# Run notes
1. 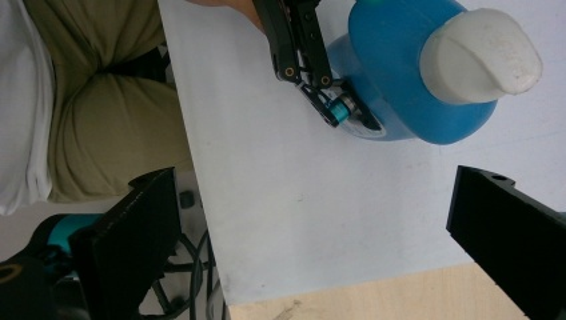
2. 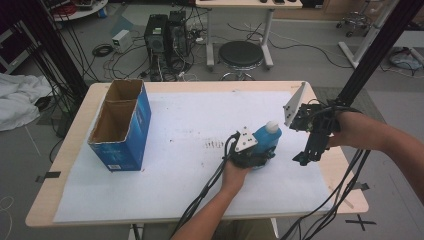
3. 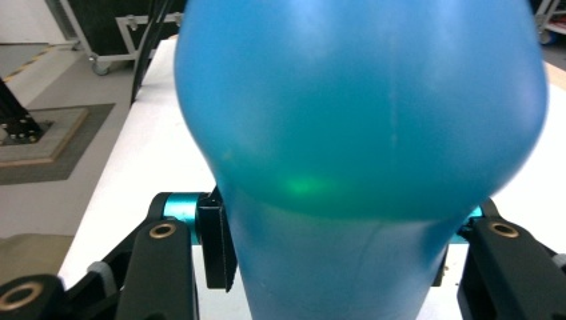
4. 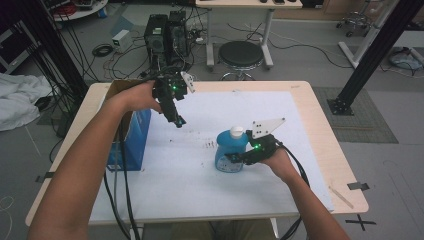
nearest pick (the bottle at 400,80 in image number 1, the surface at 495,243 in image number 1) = the surface at 495,243 in image number 1
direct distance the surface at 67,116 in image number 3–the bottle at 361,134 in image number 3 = 197.2 centimeters
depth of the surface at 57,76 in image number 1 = 38.3 centimeters
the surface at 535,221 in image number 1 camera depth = 6.5 centimeters
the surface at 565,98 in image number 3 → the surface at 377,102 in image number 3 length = 42.4 centimeters
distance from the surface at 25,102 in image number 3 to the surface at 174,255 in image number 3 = 237.3 centimeters
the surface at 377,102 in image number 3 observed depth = 4.2 centimeters
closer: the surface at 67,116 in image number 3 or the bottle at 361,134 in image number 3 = the bottle at 361,134 in image number 3
